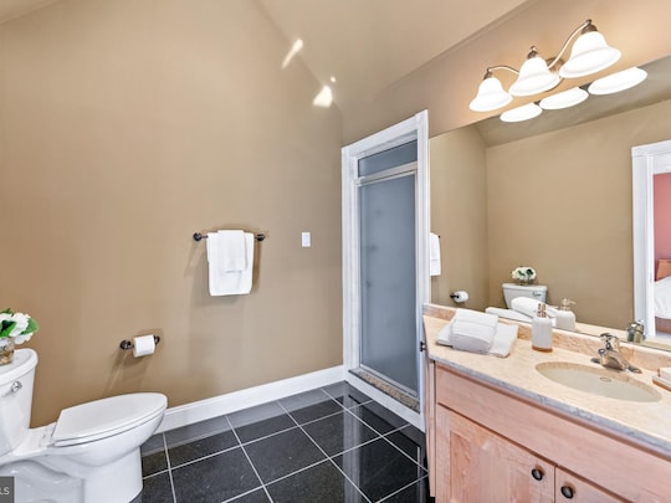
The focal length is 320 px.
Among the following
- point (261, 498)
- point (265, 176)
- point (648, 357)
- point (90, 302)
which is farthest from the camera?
point (265, 176)

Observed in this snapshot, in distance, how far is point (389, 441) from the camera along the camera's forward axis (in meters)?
1.97

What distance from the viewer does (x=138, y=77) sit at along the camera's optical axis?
6.50 ft

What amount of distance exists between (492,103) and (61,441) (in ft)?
8.24

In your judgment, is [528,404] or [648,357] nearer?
[528,404]

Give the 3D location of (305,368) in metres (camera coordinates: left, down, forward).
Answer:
(0.26, 0.98, 2.66)

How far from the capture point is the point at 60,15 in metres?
1.76

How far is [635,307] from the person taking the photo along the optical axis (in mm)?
1273

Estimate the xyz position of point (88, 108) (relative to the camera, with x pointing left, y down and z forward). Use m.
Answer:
(1.45, -0.84, 1.84)

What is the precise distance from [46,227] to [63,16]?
3.93 feet

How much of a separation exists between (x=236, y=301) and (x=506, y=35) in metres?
2.26

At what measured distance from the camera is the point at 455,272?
1.91 metres

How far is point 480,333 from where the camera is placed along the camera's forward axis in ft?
4.50

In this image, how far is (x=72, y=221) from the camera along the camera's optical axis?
181 centimetres

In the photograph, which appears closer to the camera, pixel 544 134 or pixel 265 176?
pixel 544 134

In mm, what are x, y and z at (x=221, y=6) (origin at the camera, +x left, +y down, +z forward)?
(809, -1737, 2244)

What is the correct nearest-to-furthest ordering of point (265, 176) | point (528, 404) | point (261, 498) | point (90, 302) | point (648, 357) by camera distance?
point (528, 404)
point (648, 357)
point (261, 498)
point (90, 302)
point (265, 176)

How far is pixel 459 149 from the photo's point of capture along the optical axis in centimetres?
188

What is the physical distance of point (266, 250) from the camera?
246 cm

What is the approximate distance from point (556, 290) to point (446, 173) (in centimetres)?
87

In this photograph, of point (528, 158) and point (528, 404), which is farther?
point (528, 158)

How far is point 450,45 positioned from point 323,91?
1159 millimetres

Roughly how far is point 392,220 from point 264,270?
3.52 ft
